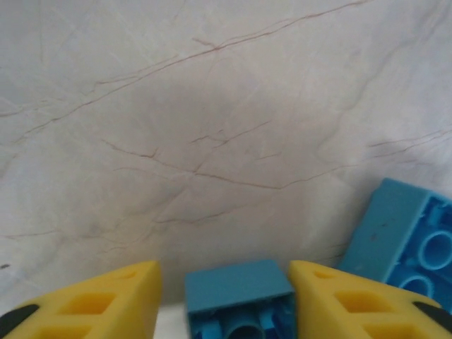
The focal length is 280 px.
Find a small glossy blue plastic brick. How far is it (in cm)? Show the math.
Location: (239, 300)
Opposite edges: (186, 299), (294, 299)
Size in the image = 294 − 186 = 108 px
True size ≈ 3.1 cm
Distance = focal length × true size ÷ size in the image = 280 × 3.1 ÷ 108 = 8.0 cm
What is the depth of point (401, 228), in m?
0.082
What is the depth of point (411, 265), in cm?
8.7
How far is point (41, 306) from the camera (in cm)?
6.2
